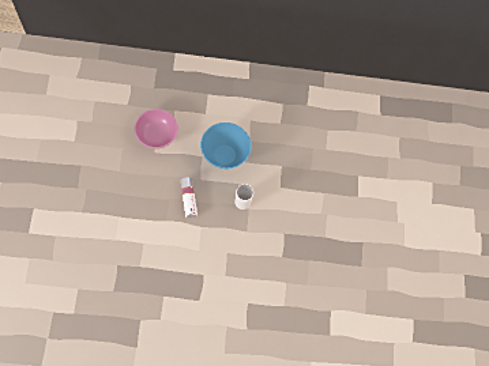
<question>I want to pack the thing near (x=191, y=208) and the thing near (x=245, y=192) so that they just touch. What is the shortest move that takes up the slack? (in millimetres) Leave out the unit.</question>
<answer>70</answer>
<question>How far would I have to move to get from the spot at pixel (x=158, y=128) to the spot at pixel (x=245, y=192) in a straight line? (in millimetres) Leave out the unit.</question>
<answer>204</answer>
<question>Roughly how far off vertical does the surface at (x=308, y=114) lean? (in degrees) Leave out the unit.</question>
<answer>90</answer>
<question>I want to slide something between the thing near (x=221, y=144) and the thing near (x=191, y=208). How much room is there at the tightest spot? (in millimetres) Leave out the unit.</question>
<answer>44</answer>
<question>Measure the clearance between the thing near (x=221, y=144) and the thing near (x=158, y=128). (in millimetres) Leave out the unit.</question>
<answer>51</answer>
